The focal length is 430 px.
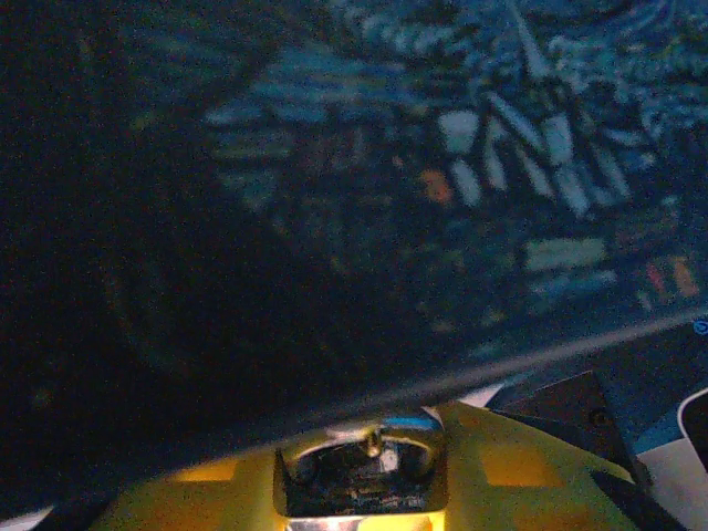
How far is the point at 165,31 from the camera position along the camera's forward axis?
0.056 meters

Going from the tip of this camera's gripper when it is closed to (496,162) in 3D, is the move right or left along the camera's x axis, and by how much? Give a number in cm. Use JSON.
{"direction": "right", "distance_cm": 2.1}

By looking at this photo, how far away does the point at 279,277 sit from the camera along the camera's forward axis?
0.061 m

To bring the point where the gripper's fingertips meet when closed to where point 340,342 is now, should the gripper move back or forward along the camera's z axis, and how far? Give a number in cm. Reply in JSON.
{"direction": "back", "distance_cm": 3.1}

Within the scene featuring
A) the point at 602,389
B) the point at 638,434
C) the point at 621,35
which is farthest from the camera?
the point at 638,434

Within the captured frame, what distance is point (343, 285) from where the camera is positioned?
6.2 cm

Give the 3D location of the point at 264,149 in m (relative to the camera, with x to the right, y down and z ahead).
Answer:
(-0.013, -0.016, 0.060)

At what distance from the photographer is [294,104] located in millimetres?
61

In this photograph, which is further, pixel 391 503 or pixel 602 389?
pixel 602 389

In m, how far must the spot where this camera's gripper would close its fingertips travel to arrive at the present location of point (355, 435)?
0.024

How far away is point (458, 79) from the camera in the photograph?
0.221 ft

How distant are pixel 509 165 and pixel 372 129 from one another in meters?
0.023

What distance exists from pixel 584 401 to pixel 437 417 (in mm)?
100

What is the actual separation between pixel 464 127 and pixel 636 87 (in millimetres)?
37

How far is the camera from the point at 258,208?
0.197 ft

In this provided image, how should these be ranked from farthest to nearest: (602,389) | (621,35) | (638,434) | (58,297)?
(638,434) → (602,389) → (621,35) → (58,297)

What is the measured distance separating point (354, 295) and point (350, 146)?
2.2 centimetres

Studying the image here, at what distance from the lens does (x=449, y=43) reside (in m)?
0.067

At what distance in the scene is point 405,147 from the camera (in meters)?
0.065

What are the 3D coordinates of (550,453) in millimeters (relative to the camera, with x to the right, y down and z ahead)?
(31, 30, 67)

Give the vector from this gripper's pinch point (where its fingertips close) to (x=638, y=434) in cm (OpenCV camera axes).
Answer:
(38.8, 19.7, 48.8)

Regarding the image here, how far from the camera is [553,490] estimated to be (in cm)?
5.8

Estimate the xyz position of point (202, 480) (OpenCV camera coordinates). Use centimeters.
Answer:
(-2.1, 3.1, 6.1)

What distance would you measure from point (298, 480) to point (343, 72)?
6.5 centimetres

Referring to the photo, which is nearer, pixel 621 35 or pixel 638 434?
pixel 621 35
